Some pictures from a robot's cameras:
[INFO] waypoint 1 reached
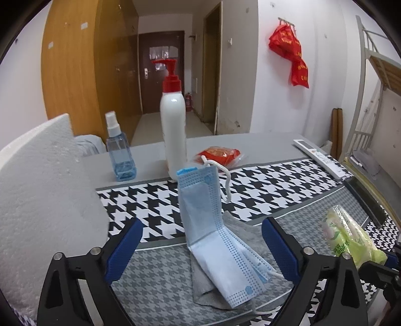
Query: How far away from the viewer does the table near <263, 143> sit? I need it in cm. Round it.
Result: That's 40cm.
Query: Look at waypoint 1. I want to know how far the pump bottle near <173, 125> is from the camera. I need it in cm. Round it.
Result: Estimated at 21cm.
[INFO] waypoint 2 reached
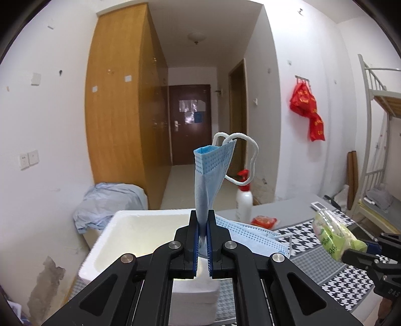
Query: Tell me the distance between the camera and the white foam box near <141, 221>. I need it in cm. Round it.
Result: The depth is 27cm.
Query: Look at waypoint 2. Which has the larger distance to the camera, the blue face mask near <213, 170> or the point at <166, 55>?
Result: The point at <166, 55>, I'd say.
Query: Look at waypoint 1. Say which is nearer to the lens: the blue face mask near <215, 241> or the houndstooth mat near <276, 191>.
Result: The blue face mask is closer to the camera.
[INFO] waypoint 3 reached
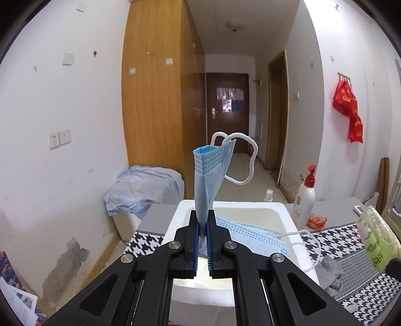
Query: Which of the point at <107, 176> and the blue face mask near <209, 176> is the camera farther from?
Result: The point at <107, 176> sits farther back.
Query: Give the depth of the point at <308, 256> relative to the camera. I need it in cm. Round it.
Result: Maybe 13cm.
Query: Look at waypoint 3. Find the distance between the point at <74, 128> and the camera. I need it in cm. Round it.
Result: It's roughly 71cm from the lens.
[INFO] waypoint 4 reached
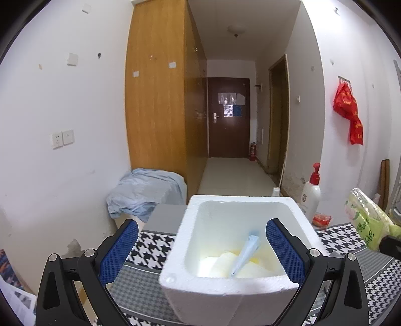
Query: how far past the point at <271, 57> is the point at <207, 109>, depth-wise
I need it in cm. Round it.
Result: That's about 161cm.
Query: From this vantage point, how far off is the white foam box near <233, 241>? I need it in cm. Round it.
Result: About 27cm.
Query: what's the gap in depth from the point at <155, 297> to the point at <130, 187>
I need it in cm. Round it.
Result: Depth difference is 98cm.
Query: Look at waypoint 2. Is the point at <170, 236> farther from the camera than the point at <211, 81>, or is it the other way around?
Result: That would be the point at <211, 81>.
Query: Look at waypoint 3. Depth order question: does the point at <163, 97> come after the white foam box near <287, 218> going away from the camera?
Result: Yes
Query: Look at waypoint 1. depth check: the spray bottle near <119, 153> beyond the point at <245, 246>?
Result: Yes
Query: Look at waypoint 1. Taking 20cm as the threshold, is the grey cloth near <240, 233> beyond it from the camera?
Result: No
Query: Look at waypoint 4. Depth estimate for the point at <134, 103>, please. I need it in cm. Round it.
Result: Depth: 123cm.
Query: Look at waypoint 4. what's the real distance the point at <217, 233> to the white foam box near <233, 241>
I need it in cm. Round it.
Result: Somewhere around 4cm.
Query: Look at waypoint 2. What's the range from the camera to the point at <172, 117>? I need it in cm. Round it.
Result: 356cm or so.
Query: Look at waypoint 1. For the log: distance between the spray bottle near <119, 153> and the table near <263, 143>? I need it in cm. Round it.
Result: Looks like 36cm.
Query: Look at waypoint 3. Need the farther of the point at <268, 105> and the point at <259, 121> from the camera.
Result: The point at <259, 121> lies farther out.
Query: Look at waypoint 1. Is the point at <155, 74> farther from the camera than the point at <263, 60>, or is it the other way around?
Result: The point at <155, 74> sits farther back.
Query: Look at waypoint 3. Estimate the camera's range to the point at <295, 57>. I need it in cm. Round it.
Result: It's roughly 119cm from the lens.
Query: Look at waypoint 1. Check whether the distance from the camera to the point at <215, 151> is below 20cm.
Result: No
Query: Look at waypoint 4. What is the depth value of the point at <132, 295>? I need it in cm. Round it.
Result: Estimated at 21cm.
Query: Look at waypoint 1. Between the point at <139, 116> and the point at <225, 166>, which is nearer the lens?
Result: The closer one is the point at <225, 166>.
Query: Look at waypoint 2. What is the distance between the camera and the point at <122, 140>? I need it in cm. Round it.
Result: 123cm, roughly.
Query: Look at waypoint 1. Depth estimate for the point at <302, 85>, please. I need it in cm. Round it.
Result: Its depth is about 101cm.
